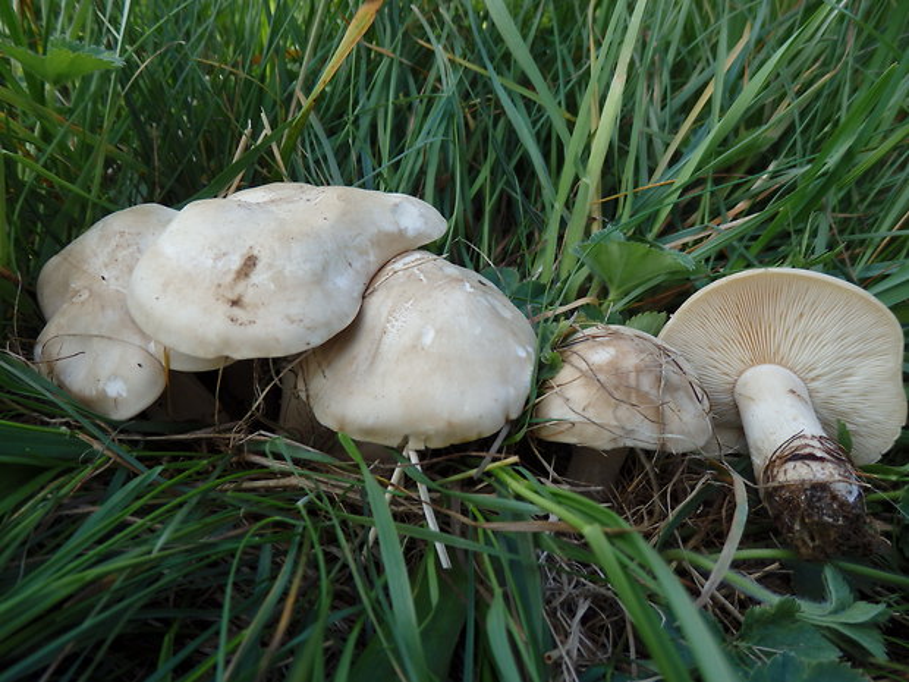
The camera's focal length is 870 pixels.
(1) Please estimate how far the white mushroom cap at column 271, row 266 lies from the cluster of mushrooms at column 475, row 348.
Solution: The vector from the white mushroom cap at column 271, row 266 to the cluster of mushrooms at column 475, row 348 has a length of 2.4 inches.
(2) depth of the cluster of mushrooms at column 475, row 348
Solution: Seen from the camera, the cluster of mushrooms at column 475, row 348 lies at a depth of 9.7 inches.
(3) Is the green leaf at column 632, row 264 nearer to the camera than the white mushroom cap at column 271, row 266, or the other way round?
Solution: The white mushroom cap at column 271, row 266 and the green leaf at column 632, row 264 differ in depth, and the closer of them is the white mushroom cap.
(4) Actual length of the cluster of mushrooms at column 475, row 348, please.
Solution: The maximum extent of the cluster of mushrooms at column 475, row 348 is roughly 10.2 inches.
